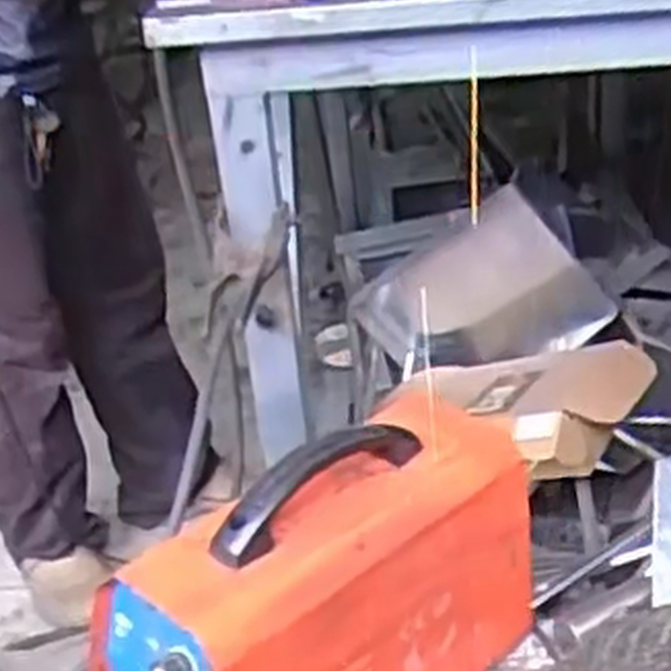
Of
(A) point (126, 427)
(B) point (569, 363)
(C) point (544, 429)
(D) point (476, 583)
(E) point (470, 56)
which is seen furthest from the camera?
(A) point (126, 427)

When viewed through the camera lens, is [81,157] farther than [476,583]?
Yes

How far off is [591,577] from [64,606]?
2.535 feet

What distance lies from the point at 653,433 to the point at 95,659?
1.158m

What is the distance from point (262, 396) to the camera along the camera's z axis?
1.244 m

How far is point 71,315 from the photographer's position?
63.08 inches

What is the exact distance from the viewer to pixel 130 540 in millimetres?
1898

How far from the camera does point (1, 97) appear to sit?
1.390m

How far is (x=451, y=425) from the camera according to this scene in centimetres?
96.0

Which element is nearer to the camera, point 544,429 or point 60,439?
point 544,429

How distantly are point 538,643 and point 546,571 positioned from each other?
363 millimetres

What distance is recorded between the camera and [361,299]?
1.796 metres

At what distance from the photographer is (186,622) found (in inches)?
30.99

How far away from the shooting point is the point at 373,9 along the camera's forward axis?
1.055 m

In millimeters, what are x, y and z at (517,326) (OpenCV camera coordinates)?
(281, -14, 1852)

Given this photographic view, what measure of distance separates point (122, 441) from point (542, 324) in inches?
26.25

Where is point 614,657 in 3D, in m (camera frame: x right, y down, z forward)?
(0.097, 0.112, 0.409)

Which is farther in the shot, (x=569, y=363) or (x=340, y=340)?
(x=340, y=340)

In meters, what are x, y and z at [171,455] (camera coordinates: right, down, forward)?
(-0.245, 0.182, 1.830)

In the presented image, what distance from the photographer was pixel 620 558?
4.450 feet

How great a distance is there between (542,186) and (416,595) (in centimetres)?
119.9

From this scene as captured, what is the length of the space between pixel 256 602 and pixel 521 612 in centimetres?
30.0

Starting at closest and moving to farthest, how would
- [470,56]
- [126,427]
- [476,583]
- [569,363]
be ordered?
1. [476,583]
2. [470,56]
3. [569,363]
4. [126,427]
